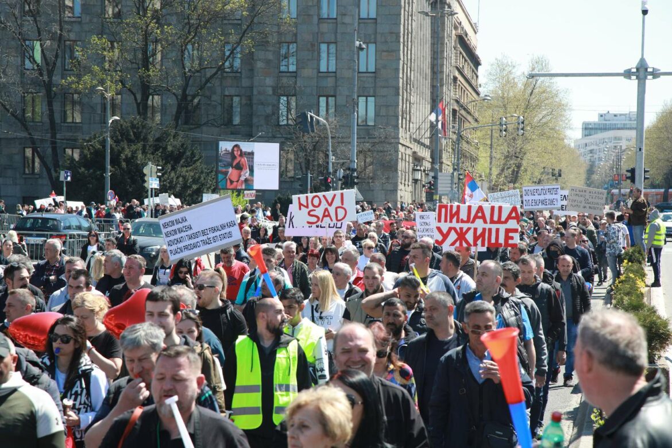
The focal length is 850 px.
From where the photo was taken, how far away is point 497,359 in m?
3.37

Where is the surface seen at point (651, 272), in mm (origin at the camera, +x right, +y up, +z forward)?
(8545, -1314, 22938)

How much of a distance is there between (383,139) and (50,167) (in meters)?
22.7

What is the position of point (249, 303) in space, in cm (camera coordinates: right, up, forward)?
(-82, -76, 808)

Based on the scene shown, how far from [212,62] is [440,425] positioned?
173 feet

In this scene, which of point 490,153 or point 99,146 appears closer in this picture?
point 99,146

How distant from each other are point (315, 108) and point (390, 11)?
8.10 meters

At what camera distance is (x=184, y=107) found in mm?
57094

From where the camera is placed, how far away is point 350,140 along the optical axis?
181ft

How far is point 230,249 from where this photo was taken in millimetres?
11312

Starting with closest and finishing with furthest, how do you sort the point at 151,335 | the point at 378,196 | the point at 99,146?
1. the point at 151,335
2. the point at 99,146
3. the point at 378,196

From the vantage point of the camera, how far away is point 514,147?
71.2 meters

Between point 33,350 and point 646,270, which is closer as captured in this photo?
point 33,350

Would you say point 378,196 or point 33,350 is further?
point 378,196

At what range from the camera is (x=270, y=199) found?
56.2 m

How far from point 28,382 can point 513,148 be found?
226 ft

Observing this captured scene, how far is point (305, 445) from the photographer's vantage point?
329cm

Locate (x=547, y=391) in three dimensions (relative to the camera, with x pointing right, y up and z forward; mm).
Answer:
(2186, -1734, 8773)

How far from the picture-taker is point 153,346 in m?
4.64

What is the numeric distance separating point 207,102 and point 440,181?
745 inches

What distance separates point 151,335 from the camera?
471 cm

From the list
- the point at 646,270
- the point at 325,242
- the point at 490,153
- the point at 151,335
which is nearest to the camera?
the point at 151,335

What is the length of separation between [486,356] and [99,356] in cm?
260
